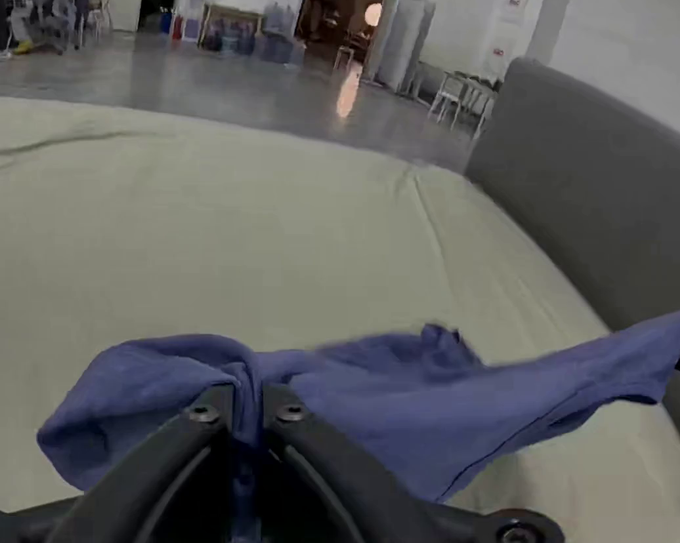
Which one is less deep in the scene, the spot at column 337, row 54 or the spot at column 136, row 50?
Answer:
the spot at column 136, row 50
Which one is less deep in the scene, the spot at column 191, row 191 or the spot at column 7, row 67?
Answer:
the spot at column 191, row 191
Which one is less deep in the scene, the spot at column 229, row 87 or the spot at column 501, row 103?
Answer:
the spot at column 501, row 103
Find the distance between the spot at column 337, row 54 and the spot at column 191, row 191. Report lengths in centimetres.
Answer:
about 737 cm
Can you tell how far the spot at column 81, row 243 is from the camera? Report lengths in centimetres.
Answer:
about 46 cm
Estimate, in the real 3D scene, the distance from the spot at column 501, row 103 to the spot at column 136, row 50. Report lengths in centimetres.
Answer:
about 460 cm
